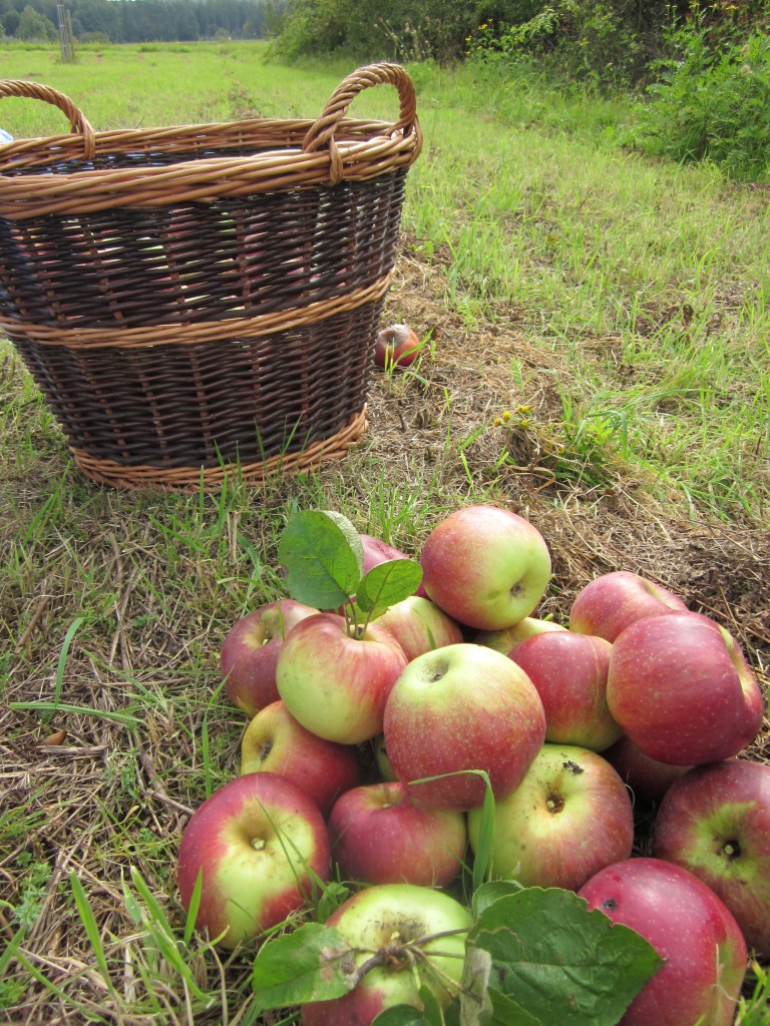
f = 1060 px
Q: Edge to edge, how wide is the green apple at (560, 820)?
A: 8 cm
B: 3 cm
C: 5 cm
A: A
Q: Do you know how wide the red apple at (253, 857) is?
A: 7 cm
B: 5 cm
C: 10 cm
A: A
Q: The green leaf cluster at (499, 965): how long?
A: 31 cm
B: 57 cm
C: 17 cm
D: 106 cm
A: C
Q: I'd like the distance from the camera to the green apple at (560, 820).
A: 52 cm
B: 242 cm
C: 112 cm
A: A
